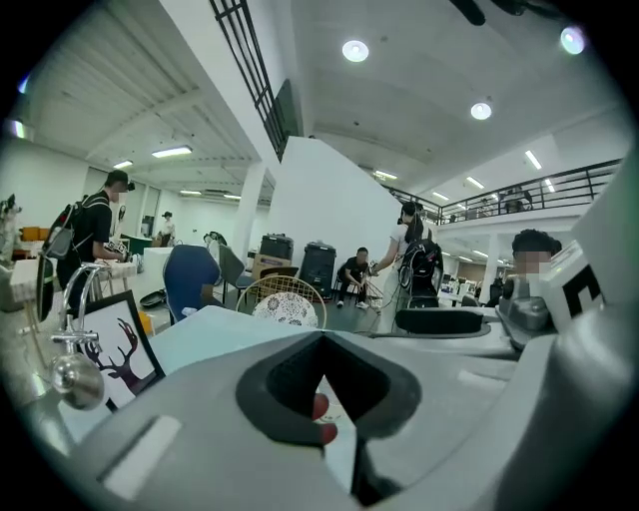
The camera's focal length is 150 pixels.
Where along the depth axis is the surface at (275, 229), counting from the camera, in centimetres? around 317.6 cm
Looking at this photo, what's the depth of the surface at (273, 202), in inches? around 125.1 in
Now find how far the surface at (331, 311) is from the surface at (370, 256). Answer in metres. around 1.606 m
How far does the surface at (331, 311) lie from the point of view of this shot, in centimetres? around 236.6 cm
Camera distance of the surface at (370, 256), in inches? around 130.1 in
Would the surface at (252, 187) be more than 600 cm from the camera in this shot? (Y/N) N
